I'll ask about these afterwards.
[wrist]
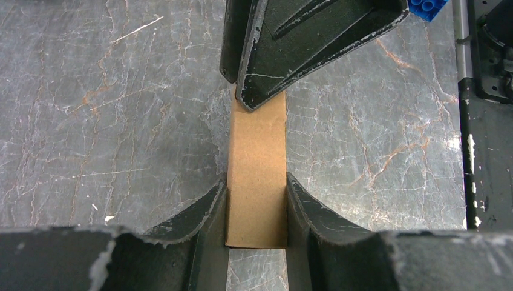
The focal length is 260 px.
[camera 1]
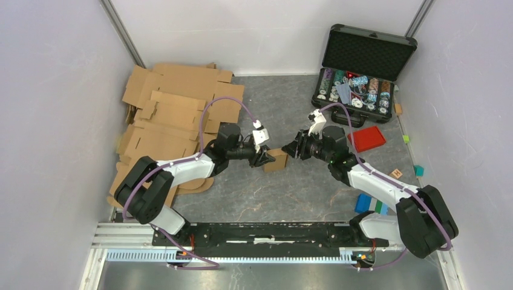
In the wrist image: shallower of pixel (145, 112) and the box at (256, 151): the box at (256, 151)
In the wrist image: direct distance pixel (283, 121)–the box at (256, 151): 22 mm
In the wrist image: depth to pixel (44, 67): 285 mm
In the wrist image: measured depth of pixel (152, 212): 238 mm
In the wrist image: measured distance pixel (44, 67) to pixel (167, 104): 145 mm
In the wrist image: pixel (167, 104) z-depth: 278 mm
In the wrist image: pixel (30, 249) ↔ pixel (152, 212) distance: 223 mm
